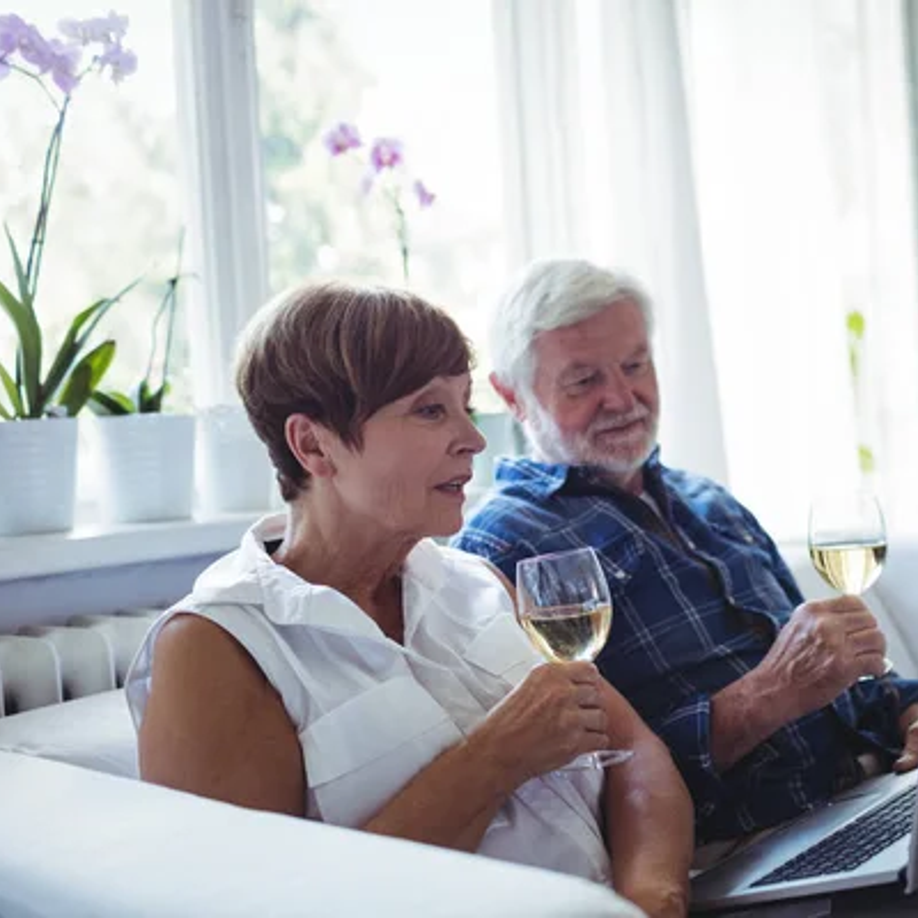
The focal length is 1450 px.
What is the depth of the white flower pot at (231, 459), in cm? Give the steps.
Edges: (236, 404), (236, 513)
Physical size ≈ 17.0 cm
Apparent size = 513 - 404 = 109 px
Distance from the camera = focal length * physical size / apparent size = 1450 * 17.0 / 109 = 226.1 cm
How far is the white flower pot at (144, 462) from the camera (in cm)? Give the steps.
Edges: (144, 414), (144, 523)
Physical size ≈ 15.8 cm
Apparent size = 523 - 414 = 109 px
Distance from the camera = focal length * physical size / apparent size = 1450 * 15.8 / 109 = 210.2 cm
